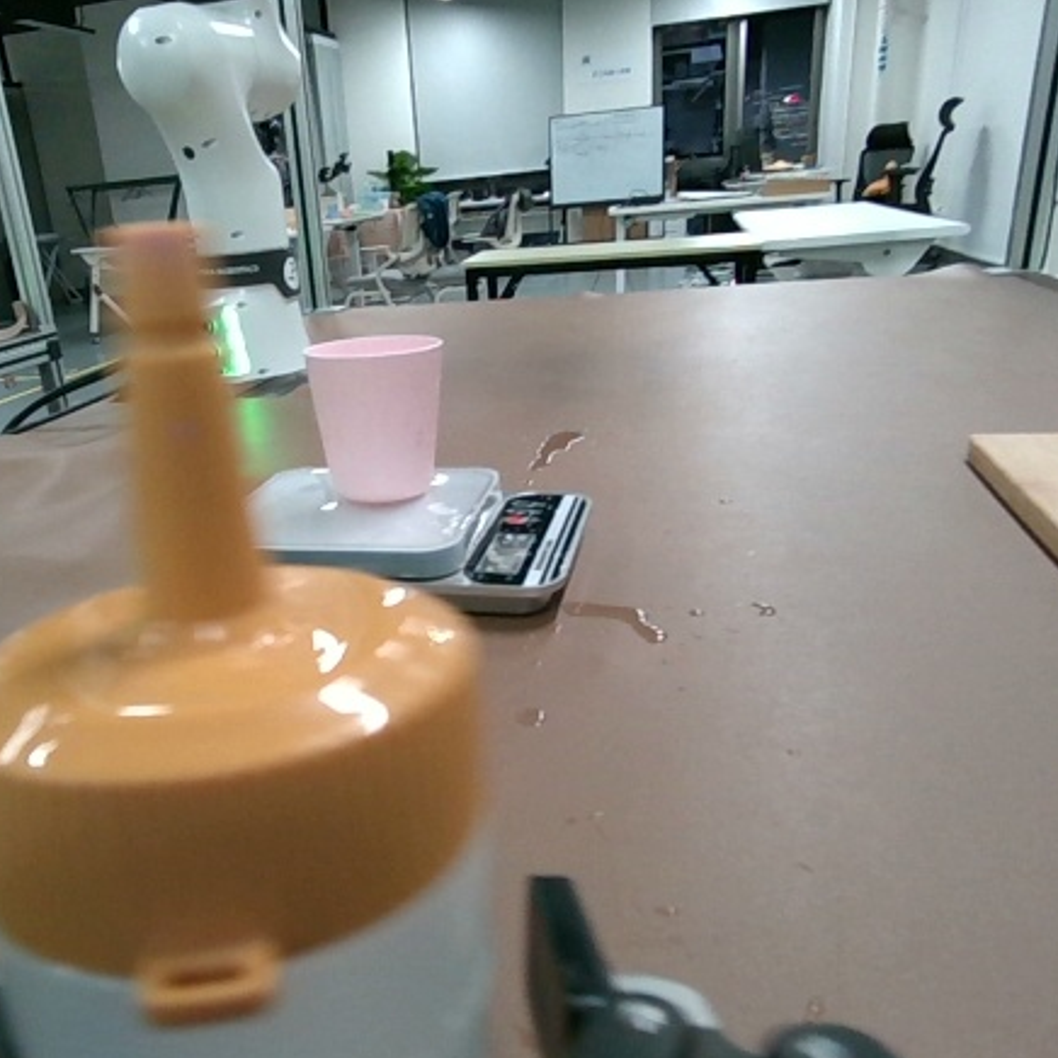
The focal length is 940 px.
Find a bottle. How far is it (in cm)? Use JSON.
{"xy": [214, 772], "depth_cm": 7.5}
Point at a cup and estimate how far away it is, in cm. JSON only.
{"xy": [372, 384], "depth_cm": 48.7}
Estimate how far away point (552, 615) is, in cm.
46.0
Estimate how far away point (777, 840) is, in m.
0.294
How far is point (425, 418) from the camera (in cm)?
51.2
